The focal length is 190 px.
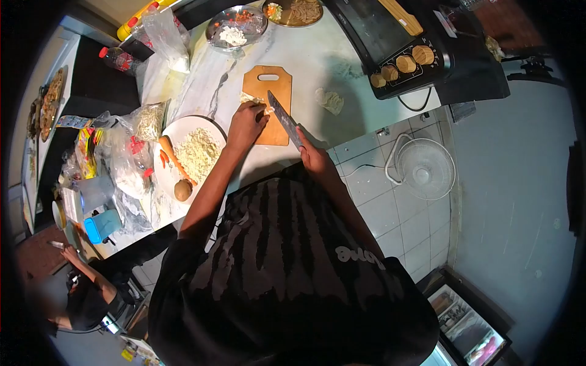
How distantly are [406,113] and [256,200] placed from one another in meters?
0.54

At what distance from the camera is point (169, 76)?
0.42 meters

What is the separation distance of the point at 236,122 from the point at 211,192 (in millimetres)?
166

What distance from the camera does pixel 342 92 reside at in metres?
0.49

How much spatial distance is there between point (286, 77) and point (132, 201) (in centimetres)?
67.1

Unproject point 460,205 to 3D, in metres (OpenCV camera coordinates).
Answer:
(1.857, 0.190, 1.495)

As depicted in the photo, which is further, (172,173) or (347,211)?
(172,173)

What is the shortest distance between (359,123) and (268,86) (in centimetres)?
28.2

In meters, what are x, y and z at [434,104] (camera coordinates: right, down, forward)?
(0.530, -0.324, 0.518)

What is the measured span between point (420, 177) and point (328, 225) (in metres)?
1.20

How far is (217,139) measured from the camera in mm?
475

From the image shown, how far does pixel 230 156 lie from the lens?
394 mm

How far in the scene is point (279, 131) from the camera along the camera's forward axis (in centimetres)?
48.9

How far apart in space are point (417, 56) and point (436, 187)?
3.780ft

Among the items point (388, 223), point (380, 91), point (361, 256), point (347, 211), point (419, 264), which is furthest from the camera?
point (419, 264)

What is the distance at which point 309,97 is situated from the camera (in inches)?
19.05

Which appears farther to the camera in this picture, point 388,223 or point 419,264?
point 419,264

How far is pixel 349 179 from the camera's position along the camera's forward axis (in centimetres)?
149.4

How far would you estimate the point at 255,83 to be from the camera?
45.1cm

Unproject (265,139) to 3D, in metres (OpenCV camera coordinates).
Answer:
(-0.081, -0.133, 0.494)

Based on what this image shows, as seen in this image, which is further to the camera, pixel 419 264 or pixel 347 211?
pixel 419 264

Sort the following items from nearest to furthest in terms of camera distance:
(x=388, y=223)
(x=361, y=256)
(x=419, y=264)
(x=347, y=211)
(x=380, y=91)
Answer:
(x=361, y=256) < (x=347, y=211) < (x=380, y=91) < (x=388, y=223) < (x=419, y=264)

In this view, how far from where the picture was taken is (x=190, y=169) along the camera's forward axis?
0.47 meters
